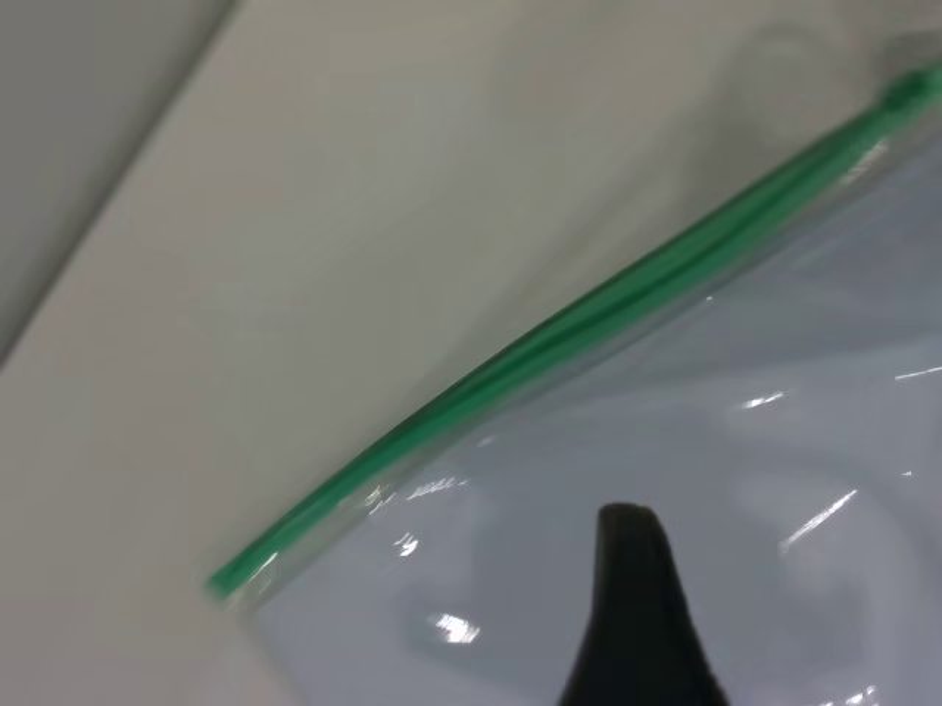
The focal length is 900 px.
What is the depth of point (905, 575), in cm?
31.6
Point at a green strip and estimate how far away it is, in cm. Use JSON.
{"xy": [751, 219], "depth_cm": 34.1}
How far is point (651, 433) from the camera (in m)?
0.335
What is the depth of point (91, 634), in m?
0.353
